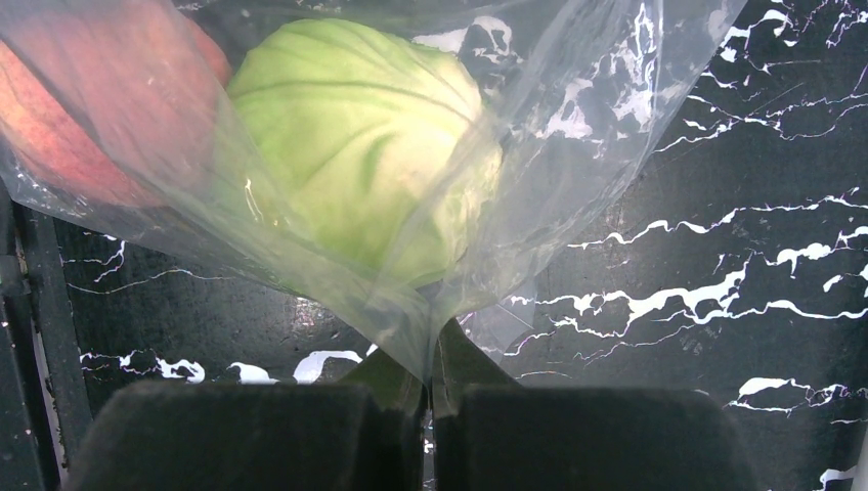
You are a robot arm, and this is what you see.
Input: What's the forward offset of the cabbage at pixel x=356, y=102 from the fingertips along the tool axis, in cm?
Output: Roughly 3.8 cm.
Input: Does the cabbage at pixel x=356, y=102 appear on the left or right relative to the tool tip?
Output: Left.
